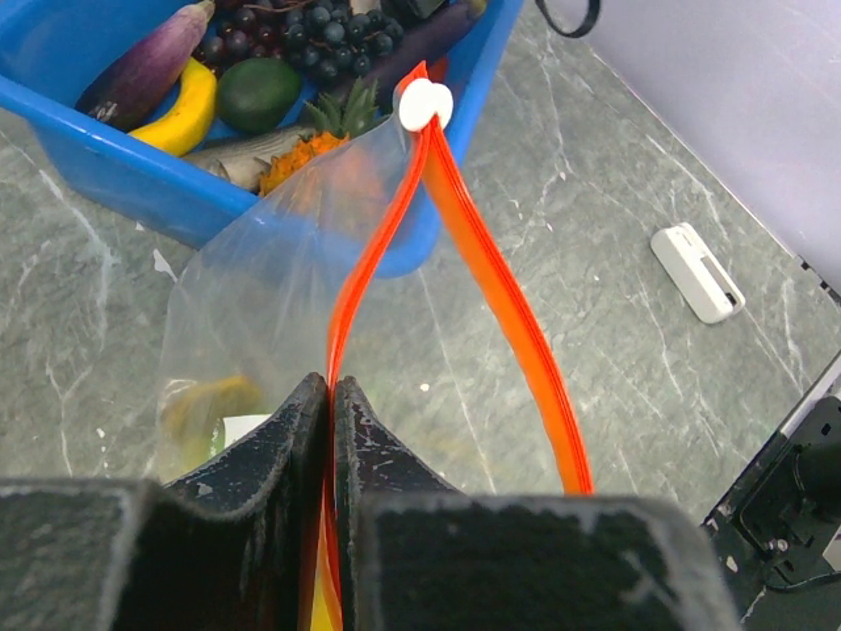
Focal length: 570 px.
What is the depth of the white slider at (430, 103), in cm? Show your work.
Real size ≈ 1.7 cm
Opposite edges: (397, 108), (452, 100)
Size in pixels = √((452 − 397)² + (108 − 100)²) = 56 px
Distance from the camera = focal length × real size ÷ size in pixels = 570 × 1.7 ÷ 56 = 17.3 cm
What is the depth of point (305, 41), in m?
0.483
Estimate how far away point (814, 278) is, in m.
0.635
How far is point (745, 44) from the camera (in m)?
0.628
